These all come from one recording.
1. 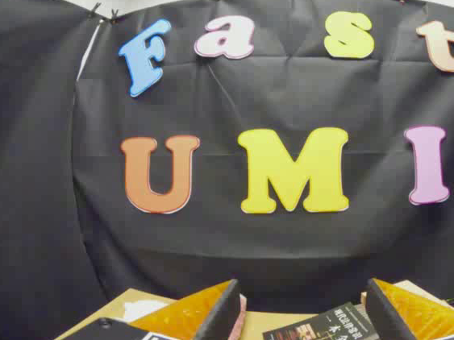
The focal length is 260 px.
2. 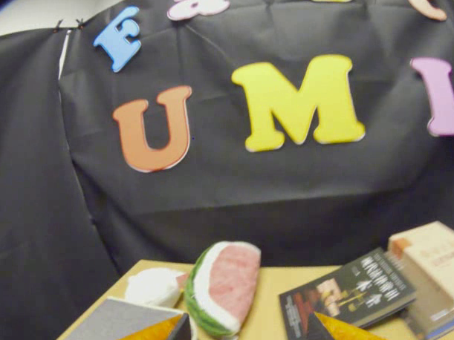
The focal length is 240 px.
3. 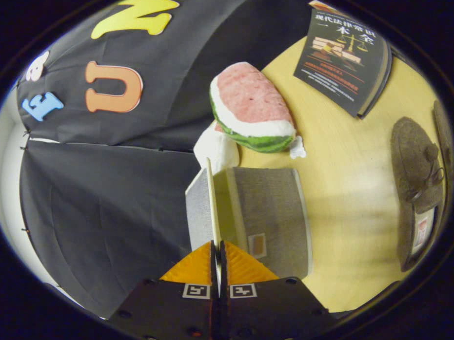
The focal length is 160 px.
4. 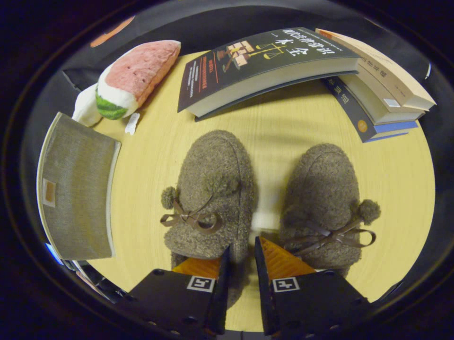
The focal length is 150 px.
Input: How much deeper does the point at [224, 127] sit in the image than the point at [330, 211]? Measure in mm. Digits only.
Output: 114
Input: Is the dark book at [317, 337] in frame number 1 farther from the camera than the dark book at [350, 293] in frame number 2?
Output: yes
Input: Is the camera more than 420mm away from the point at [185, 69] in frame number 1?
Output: yes
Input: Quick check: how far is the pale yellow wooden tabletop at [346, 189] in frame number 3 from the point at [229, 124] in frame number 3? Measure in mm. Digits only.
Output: 256
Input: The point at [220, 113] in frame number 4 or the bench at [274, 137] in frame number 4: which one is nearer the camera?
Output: bench at [274, 137] in frame number 4
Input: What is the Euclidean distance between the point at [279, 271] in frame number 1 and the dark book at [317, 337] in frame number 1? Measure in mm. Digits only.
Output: 334
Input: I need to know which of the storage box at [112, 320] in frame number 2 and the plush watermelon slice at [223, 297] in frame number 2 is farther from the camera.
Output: plush watermelon slice
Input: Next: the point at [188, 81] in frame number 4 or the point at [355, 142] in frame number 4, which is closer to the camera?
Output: point at [355, 142] in frame number 4
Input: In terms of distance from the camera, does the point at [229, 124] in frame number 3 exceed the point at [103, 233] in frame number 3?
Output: no
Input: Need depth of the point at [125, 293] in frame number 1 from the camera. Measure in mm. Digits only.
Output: 850
